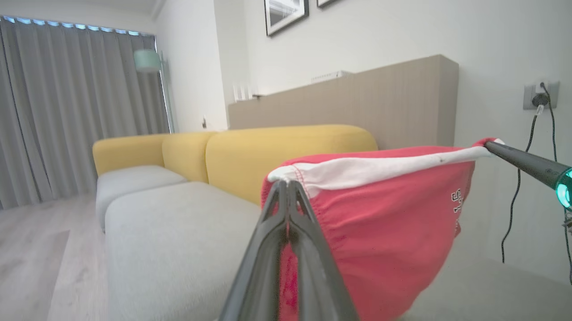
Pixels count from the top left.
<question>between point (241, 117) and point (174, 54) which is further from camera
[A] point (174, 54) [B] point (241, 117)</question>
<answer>A</answer>
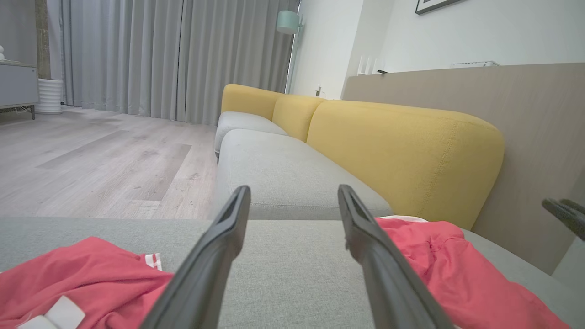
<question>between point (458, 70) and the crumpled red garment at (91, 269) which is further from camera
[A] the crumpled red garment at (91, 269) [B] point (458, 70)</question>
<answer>B</answer>
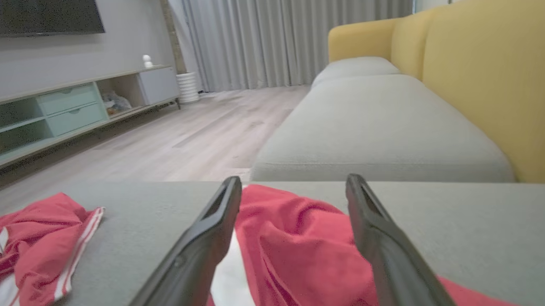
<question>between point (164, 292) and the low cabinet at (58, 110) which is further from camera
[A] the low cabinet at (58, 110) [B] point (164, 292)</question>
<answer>A</answer>
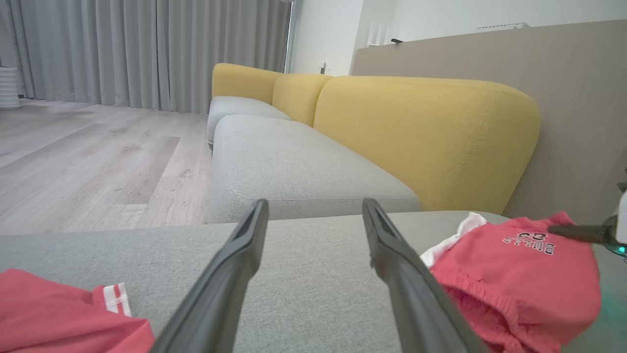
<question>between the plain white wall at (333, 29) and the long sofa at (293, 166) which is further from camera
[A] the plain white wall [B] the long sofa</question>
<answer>A</answer>
